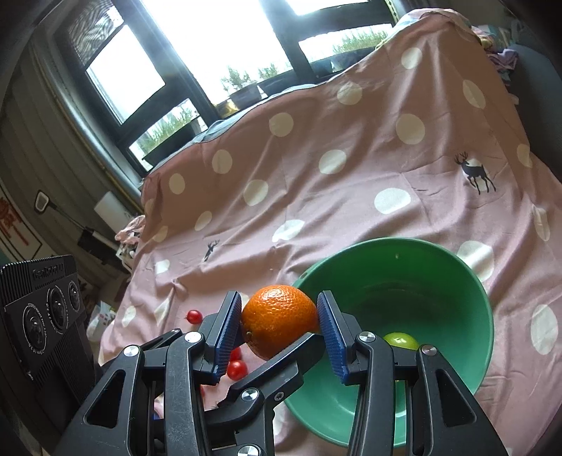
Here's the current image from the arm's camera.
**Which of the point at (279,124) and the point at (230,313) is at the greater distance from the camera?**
the point at (279,124)

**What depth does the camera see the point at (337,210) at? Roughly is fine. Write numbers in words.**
three hundred eighty-five millimetres

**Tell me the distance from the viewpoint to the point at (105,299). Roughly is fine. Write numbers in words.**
one thousand five hundred fifty-six millimetres

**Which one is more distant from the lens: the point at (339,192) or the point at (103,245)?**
the point at (103,245)

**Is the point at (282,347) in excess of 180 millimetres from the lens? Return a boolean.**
false

